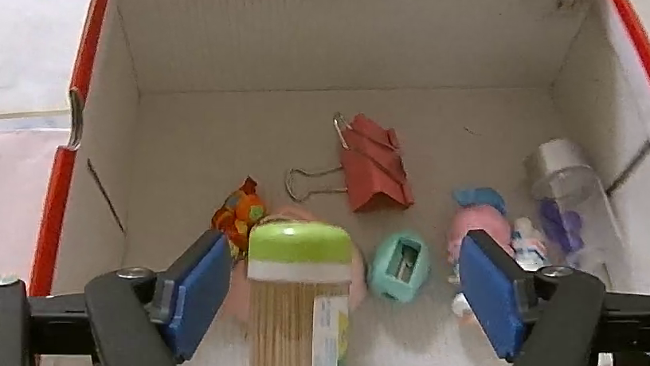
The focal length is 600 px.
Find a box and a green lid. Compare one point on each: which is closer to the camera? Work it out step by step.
Box: at (217, 67), depth ≈ 34.7 cm
Green lid: at (287, 239), depth ≈ 23.9 cm
Comparison: 23.9 < 34.7
Answer: green lid
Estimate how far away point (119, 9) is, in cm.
30.1
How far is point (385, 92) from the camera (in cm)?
37.5
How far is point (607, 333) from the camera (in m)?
0.089
